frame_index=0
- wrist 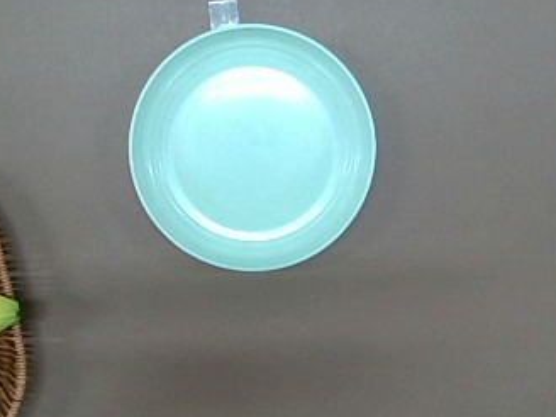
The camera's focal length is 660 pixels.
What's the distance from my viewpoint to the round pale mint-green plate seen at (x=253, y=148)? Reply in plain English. The depth of the round pale mint-green plate seen at (x=253, y=148) is 0.547m.
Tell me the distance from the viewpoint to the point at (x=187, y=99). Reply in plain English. From where the picture was taken, the point at (x=187, y=99) is about 0.539m away.
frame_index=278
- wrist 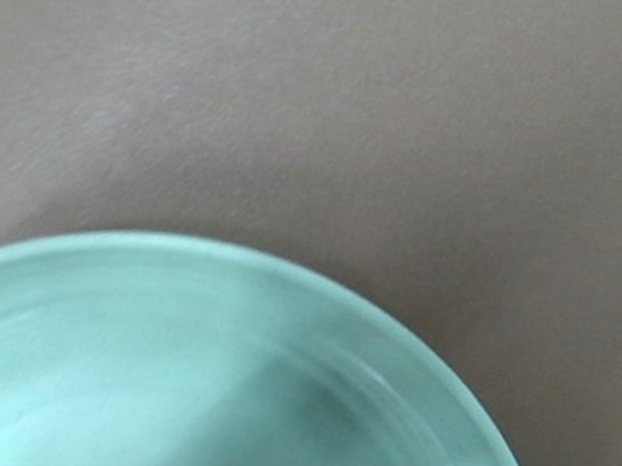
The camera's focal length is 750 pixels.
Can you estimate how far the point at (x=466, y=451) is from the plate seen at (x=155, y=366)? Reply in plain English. The direct distance between the plate seen at (x=155, y=366) and the point at (x=466, y=451) works out to 0.074m.
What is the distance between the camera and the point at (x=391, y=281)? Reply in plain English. In this image, the depth of the point at (x=391, y=281) is roughly 0.188m.
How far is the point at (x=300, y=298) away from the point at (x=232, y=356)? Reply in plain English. The segment joining the point at (x=300, y=298) and the point at (x=232, y=356) has a length of 0.024m.
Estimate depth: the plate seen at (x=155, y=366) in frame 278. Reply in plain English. The distance from the camera to the plate seen at (x=155, y=366) in frame 278 comes out to 0.174m.
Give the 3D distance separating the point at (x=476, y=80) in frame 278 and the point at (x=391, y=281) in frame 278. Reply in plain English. The distance from the point at (x=476, y=80) in frame 278 to the point at (x=391, y=281) in frame 278 is 0.051m.
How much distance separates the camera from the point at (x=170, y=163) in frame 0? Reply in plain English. As far as I can tell, the point at (x=170, y=163) in frame 0 is 0.540m from the camera.
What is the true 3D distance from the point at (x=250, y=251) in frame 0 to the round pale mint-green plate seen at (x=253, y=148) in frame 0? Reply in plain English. The vector from the point at (x=250, y=251) in frame 0 to the round pale mint-green plate seen at (x=253, y=148) in frame 0 has a length of 0.086m.
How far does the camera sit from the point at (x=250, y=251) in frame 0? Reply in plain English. The camera depth at the point at (x=250, y=251) in frame 0 is 0.543m.
